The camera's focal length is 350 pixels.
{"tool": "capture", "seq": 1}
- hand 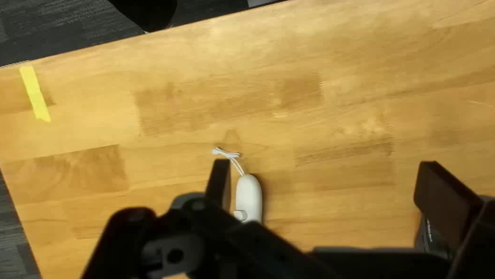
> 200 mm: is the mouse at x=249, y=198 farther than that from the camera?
Yes
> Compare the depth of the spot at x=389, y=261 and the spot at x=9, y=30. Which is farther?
The spot at x=9, y=30
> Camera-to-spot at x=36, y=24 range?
1322 mm
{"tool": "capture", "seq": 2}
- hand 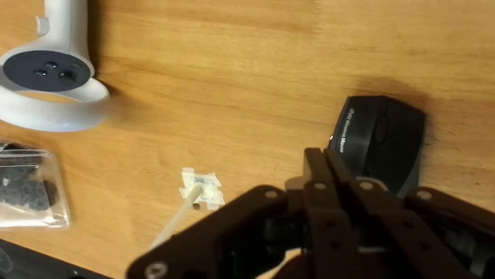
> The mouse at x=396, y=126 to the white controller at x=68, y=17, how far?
266 mm
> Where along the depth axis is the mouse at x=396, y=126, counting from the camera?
230 mm
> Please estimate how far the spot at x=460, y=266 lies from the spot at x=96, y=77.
334 mm
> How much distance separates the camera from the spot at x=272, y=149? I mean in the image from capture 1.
503 mm
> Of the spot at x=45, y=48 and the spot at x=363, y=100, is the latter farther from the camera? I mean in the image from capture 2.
No
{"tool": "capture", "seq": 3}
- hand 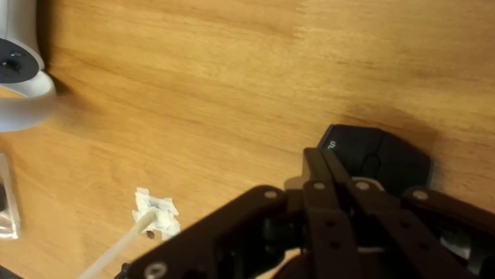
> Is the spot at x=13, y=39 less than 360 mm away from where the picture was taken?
Yes
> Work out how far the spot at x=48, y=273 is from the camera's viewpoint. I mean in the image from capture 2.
2119 mm
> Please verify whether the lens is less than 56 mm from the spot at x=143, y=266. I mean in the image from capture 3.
No
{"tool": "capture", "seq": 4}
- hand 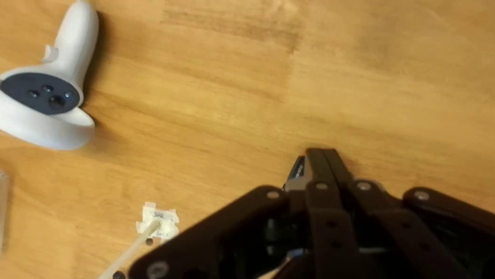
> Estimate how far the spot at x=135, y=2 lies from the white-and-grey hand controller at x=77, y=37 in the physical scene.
63 mm
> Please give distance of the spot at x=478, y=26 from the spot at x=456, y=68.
36 mm
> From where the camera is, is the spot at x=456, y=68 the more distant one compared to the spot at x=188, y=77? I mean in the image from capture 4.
No
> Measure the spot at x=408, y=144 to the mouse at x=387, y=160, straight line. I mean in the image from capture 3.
16 mm
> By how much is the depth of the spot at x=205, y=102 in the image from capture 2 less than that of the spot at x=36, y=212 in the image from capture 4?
104 mm
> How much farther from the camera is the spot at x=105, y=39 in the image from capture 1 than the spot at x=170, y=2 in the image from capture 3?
1067 mm
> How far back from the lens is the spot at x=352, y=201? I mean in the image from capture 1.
499 mm
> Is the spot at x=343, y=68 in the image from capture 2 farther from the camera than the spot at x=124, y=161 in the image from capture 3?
No
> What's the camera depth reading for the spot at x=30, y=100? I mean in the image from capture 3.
242 mm
